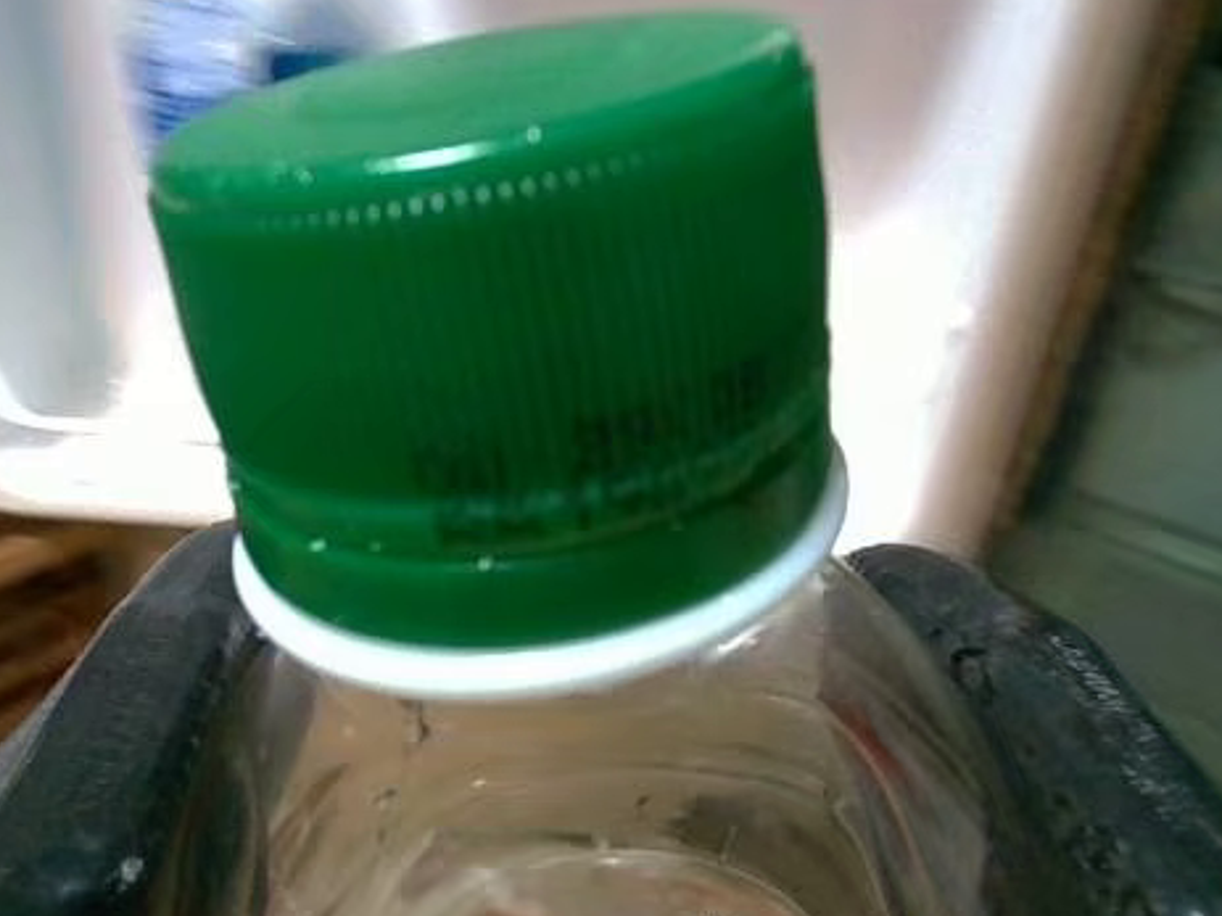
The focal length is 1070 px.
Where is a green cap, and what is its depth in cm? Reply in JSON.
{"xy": [394, 225], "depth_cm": 5.3}
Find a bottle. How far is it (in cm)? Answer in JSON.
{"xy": [618, 513], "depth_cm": 5.8}
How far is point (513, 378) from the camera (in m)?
0.055
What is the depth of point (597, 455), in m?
0.056
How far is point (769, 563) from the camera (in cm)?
6.5
